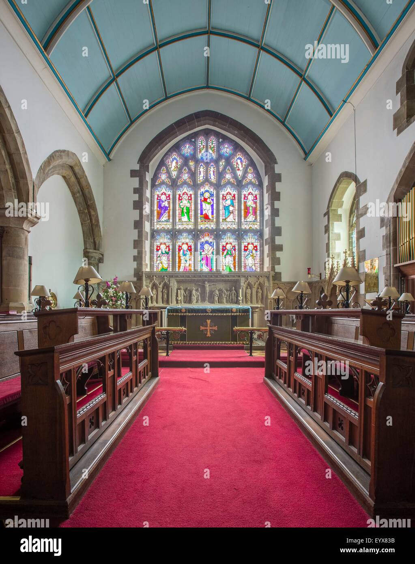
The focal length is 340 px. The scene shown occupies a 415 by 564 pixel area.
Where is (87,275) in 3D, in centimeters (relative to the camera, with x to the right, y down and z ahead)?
(-127, -7, 358)

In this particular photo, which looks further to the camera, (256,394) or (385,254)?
(385,254)

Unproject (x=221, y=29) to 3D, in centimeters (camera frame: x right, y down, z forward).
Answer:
(34, -597, 796)

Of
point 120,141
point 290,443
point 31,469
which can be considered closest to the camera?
point 31,469

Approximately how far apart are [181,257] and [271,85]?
17.1ft

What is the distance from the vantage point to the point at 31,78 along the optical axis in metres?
5.55

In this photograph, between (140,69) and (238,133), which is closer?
(140,69)

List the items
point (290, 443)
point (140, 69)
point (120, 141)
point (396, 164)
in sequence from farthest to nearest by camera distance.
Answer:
1. point (120, 141)
2. point (140, 69)
3. point (396, 164)
4. point (290, 443)

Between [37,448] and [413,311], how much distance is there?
5.21 meters

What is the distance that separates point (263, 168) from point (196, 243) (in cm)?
305

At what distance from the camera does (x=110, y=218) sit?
9.62 metres

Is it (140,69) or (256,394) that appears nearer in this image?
(256,394)

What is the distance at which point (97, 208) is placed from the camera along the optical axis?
9164 mm

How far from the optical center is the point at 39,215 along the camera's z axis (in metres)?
5.66

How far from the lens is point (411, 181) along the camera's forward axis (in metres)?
5.24

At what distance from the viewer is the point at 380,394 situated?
5.34 feet

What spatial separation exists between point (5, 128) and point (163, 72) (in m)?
5.26

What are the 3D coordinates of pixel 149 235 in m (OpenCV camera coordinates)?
(-1.72, -1.39, 10.01)

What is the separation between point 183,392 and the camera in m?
3.98

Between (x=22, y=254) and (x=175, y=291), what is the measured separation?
4466 millimetres

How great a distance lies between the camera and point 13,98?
16.7 feet

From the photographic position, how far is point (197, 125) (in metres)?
9.92

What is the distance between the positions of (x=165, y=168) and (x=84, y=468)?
31.2 feet
